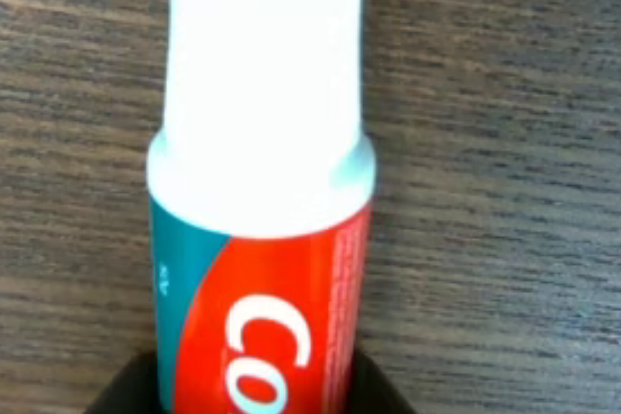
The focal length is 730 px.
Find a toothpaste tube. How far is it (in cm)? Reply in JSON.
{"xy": [259, 160], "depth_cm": 6.3}
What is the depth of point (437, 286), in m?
0.091
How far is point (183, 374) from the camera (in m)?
0.073
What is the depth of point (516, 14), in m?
0.077
